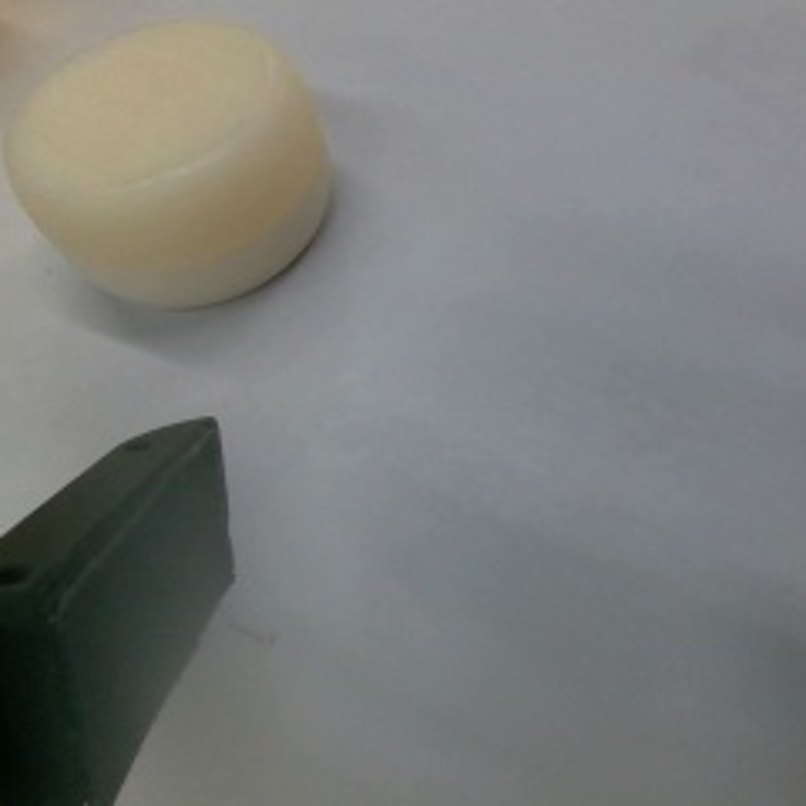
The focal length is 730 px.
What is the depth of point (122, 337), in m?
0.169
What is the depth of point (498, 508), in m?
0.139
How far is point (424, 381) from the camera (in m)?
0.155
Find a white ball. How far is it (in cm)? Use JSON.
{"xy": [169, 156], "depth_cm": 14.6}
